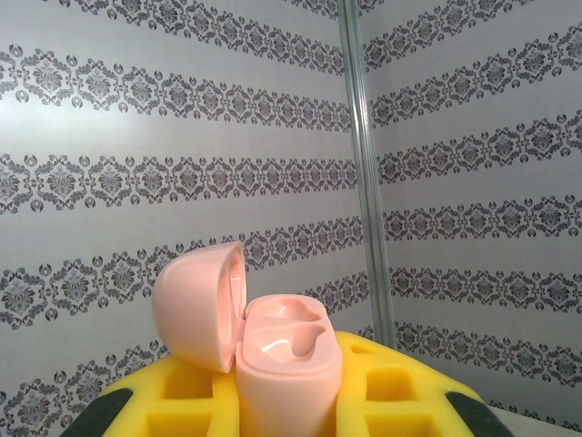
What is the direct line distance between the pale pink charging case at x=287, y=365 and pixel x=244, y=320?
[A] 0.02 m
[B] 0.04 m
[A] 0.02 m
which one closer to camera, pixel x=231, y=320 or pixel x=51, y=155?
[A] pixel x=231, y=320
[B] pixel x=51, y=155
[A] pixel x=231, y=320
How far away from the viewer does the pale pink charging case at x=287, y=365 sit?
[A] 0.09 m
[B] 0.06 m
[B] 0.06 m
